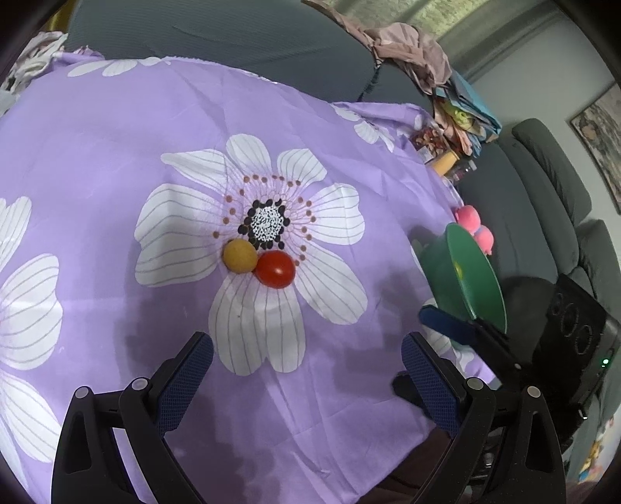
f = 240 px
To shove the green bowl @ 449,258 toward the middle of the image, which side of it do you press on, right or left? right
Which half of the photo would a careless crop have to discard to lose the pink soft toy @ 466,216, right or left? right
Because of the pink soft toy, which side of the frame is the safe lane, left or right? left
